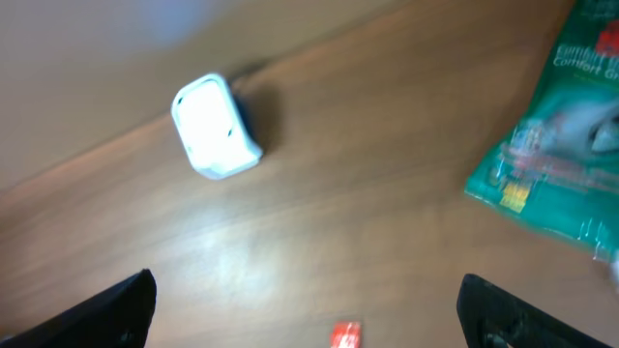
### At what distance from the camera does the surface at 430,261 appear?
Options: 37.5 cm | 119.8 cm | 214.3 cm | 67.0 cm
37.5 cm

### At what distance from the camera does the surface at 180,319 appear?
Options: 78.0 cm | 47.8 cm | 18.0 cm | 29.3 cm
47.8 cm

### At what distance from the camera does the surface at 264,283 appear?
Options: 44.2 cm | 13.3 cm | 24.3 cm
44.2 cm

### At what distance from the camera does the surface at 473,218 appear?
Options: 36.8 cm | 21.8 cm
36.8 cm

